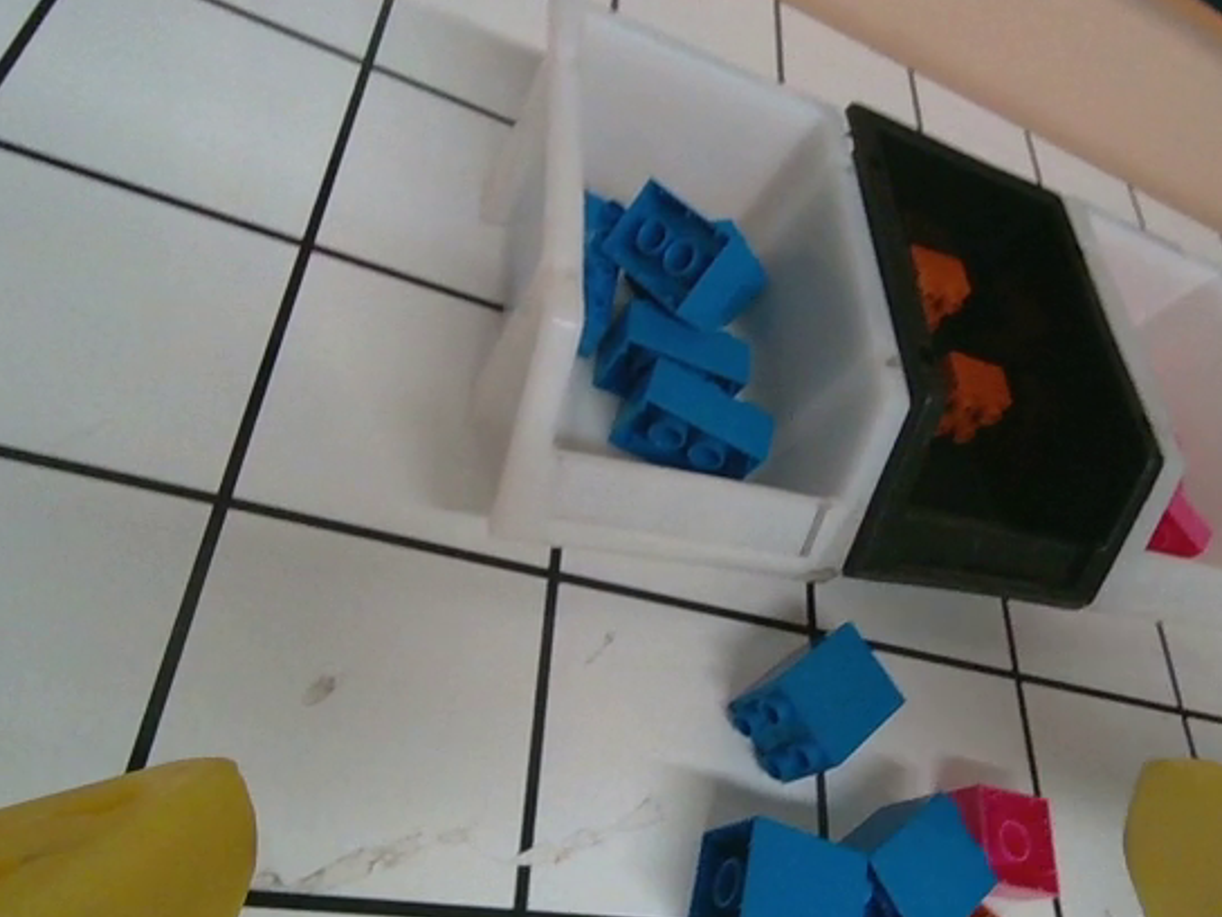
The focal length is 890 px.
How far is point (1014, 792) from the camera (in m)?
0.333
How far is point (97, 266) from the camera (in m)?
0.265
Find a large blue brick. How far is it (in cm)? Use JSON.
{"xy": [825, 700], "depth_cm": 27.5}
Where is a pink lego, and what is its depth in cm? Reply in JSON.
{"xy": [1009, 823], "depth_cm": 29.7}
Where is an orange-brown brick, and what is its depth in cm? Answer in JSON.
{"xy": [980, 396], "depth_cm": 37.5}
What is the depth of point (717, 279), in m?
0.300
